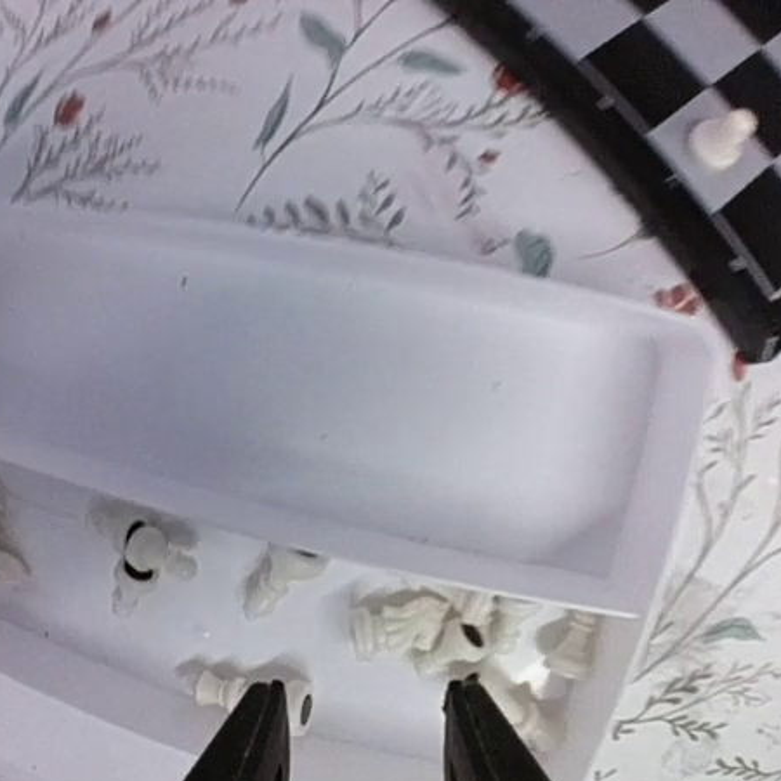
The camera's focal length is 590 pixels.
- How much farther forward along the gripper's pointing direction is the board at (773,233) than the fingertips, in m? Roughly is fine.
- 0.10 m
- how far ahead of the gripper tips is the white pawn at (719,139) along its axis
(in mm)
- 109 mm
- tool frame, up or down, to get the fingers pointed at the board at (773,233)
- Up
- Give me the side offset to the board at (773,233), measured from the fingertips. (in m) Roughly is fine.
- 0.13 m to the right
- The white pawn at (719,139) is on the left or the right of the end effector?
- Right
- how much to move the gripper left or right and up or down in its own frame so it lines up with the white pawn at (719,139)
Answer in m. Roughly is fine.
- 0.11 m to the right, 0.10 m up
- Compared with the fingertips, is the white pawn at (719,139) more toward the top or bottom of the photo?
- Top
